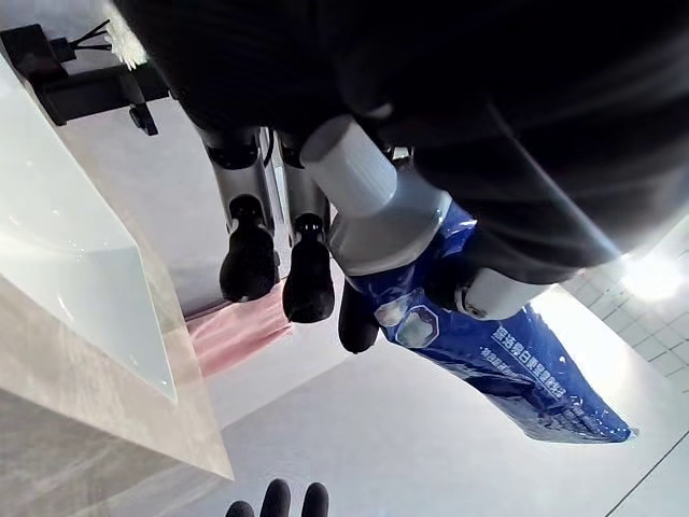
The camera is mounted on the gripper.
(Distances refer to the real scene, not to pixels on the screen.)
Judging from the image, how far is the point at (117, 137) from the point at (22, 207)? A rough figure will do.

179 millimeters

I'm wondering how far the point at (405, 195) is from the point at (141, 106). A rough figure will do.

420 millimeters

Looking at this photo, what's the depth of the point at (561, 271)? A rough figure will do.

69 millimeters

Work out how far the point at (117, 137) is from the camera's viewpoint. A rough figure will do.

504 millimeters

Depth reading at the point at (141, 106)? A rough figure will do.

372 millimeters

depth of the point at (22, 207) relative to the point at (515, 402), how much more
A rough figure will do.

260 millimeters

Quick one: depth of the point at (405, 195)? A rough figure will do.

90 millimeters

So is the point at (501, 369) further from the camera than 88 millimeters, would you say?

Yes

